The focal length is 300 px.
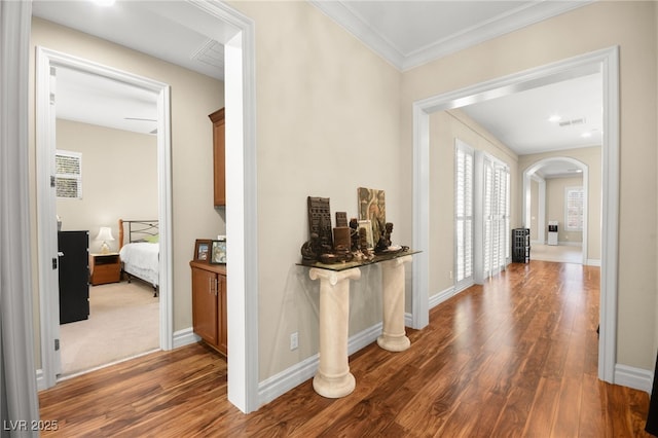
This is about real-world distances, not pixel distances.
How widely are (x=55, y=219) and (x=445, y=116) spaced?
454 cm

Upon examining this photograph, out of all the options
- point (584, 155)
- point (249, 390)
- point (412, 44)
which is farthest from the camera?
point (584, 155)

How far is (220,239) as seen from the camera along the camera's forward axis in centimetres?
294

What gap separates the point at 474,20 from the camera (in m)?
2.62

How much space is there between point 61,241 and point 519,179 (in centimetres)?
956

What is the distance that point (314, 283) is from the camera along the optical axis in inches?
92.1

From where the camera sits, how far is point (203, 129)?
310 cm

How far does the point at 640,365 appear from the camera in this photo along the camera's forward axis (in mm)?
2080

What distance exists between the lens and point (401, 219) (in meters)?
3.33

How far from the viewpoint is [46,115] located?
224 cm

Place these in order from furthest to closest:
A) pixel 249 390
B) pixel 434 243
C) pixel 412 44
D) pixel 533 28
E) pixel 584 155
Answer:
pixel 584 155
pixel 434 243
pixel 412 44
pixel 533 28
pixel 249 390

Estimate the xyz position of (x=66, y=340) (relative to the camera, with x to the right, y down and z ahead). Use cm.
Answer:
(-264, 123, 299)

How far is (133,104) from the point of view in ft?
14.9

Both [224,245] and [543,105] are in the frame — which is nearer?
[224,245]

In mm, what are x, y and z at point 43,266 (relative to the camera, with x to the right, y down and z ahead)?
(-2080, 349, 2166)

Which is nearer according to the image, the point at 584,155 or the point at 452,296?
the point at 452,296

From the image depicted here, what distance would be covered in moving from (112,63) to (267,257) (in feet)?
7.35

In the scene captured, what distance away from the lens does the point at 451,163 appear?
449 centimetres

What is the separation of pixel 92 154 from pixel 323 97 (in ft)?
18.1

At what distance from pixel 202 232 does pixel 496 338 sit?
3.18 m

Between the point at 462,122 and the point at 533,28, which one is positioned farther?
the point at 462,122

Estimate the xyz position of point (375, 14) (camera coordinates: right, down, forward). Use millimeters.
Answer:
(405, -1768, 2574)

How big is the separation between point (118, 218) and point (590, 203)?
1119 cm
